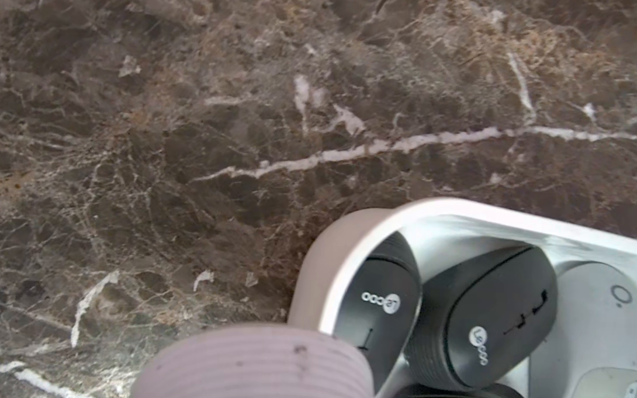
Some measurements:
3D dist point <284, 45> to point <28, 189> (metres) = 0.136
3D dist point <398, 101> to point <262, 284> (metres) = 0.115
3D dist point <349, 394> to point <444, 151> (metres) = 0.175
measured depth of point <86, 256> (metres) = 0.169
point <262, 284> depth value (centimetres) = 20.1
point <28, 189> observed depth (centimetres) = 15.8
